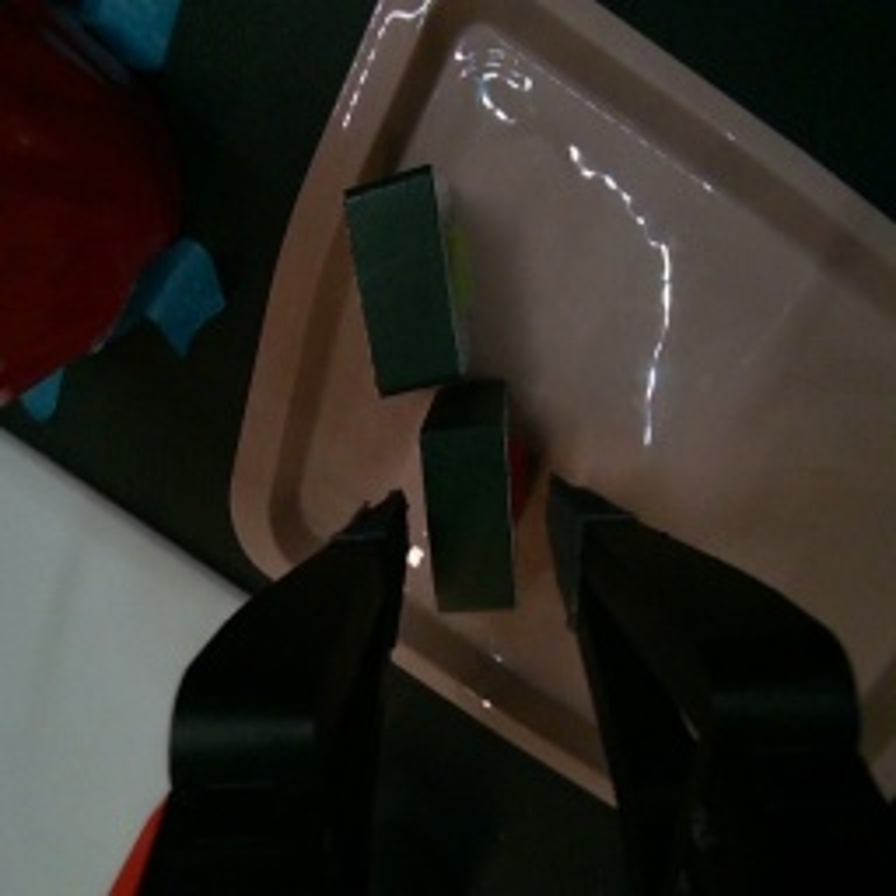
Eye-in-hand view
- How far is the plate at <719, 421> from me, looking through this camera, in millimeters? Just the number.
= 155
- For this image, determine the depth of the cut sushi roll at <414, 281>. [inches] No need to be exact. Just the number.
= 5
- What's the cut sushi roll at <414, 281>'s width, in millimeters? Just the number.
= 21
